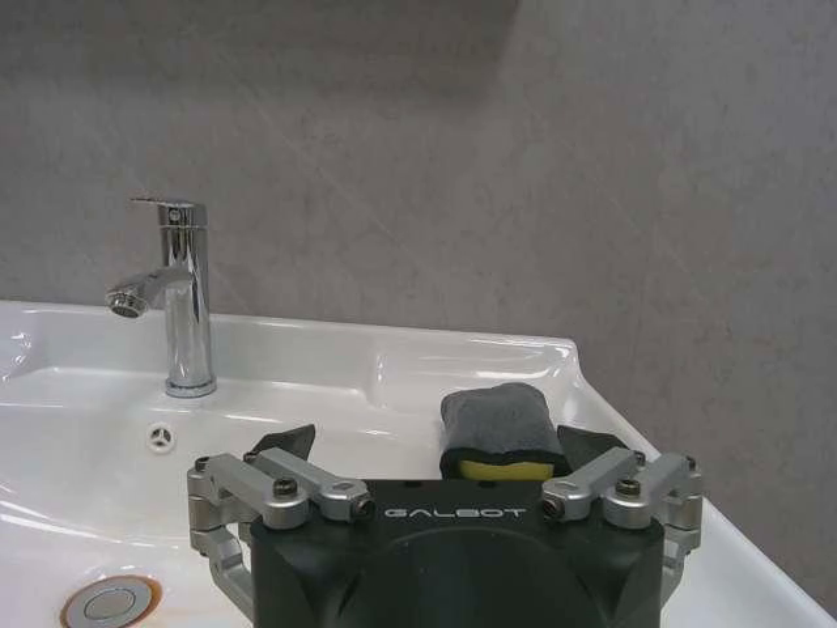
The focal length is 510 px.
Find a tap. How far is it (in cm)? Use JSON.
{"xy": [181, 281], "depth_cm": 46.6}
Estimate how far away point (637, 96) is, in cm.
52.8
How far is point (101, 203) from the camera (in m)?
0.555
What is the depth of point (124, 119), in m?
0.539
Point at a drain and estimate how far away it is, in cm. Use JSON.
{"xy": [114, 602], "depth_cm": 39.9}
